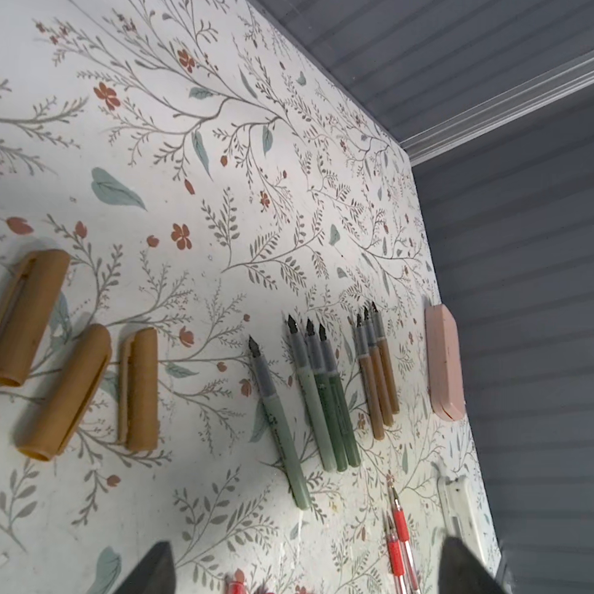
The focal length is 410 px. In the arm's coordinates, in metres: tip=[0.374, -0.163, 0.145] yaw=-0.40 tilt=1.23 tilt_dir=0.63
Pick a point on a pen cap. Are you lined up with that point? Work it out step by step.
Pen cap: pixel (15, 334)
Where the gripper would land if it went straight down: (38, 556)
Offset right in the picture ≈ -0.034 m
Offset up in the picture ≈ 0.071 m
Picture right, in the arm's axes = (cos(yaw), sin(yaw)) = (cos(-0.40), sin(-0.40)) = (0.921, -0.389)
Picture up, in the arm's axes = (-sin(yaw), cos(yaw)) = (0.389, 0.921)
Move = offset right · picture right + offset up · picture up = -0.034 · (0.921, -0.389) + 0.071 · (0.389, 0.921) = (-0.004, 0.079) m
Target = tip + move = (0.374, -0.163) + (-0.004, 0.079) = (0.370, -0.084) m
Distance to move = √((-0.004)² + 0.079²) = 0.079 m
Lined up (within 0.02 m)? 0.079 ≥ 0.02, so no
